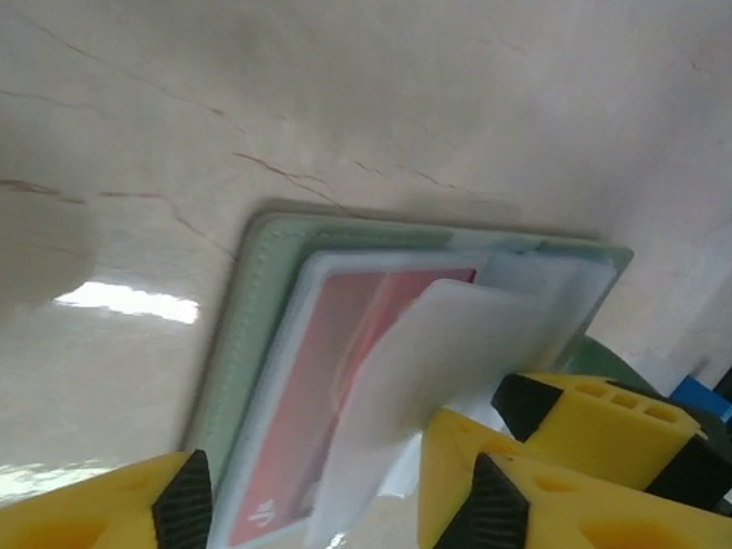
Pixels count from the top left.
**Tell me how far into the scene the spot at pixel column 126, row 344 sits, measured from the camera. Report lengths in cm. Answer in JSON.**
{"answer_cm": 11.1}

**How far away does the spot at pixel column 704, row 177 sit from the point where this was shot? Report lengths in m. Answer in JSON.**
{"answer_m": 0.240}

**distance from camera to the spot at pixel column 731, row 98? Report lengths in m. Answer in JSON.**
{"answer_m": 0.213}

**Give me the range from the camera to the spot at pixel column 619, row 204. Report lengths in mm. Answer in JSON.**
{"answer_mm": 207}

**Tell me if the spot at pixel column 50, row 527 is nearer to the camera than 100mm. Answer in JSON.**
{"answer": true}

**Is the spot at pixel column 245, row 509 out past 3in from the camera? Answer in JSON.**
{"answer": true}

